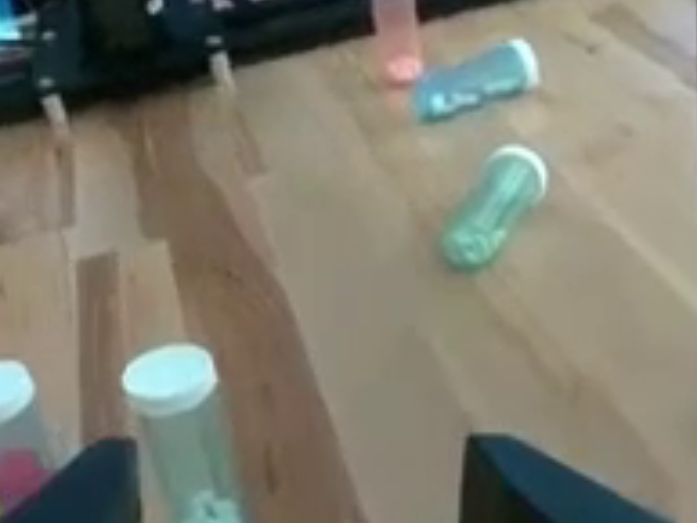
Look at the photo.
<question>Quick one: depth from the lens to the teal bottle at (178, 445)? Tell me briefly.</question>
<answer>13.0 in, roughly.</answer>
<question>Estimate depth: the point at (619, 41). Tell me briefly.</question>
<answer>The camera is 26.2 in from the point at (619, 41).</answer>
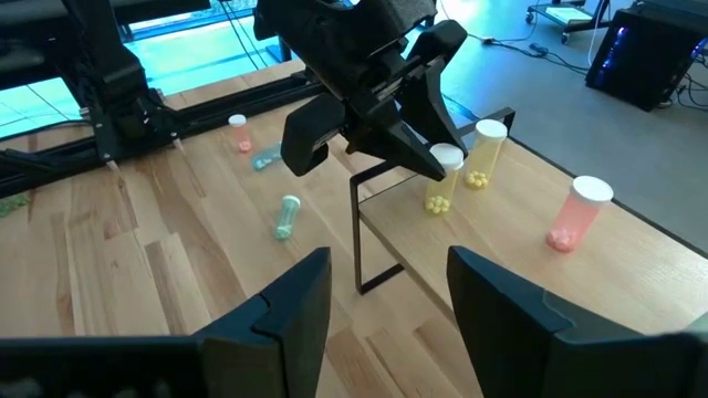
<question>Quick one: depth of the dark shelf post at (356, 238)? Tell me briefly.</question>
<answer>13.9 in, roughly.</answer>
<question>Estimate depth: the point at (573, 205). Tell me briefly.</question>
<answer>The camera is 10.3 in from the point at (573, 205).</answer>
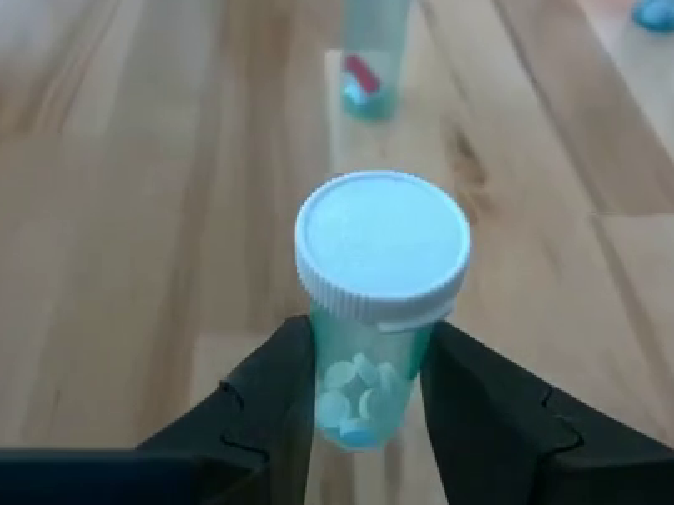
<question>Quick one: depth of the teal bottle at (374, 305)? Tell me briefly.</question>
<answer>3.0 in, roughly.</answer>
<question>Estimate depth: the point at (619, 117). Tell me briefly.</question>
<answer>The camera is 8.8 in from the point at (619, 117).</answer>
